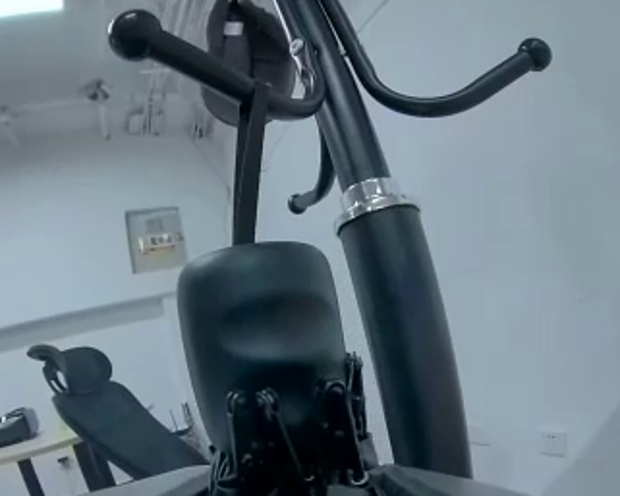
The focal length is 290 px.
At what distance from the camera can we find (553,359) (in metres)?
0.69

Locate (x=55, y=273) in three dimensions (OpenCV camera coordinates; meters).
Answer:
(-2.052, 0.090, 1.927)

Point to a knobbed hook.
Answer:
(138, 29)

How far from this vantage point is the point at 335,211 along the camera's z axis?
1.58 m

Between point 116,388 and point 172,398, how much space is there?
154.8 cm

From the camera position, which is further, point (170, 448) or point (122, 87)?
point (122, 87)

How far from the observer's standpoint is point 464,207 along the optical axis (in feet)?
3.15

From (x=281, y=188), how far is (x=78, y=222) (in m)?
1.77

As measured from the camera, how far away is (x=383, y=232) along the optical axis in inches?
6.10

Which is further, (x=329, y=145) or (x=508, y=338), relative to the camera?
(x=508, y=338)

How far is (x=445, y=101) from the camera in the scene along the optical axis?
0.554 ft

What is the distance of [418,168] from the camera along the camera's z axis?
111.4cm

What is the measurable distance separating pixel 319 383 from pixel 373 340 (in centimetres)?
7.7

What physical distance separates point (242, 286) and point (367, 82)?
168 mm

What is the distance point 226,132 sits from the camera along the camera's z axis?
2.82 meters

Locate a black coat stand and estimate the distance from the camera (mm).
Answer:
(389, 290), 150 mm

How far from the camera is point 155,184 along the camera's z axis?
2654mm

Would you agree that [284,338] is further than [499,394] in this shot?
No

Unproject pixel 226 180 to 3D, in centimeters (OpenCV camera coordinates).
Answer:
(-82.5, -69.9, 295.0)
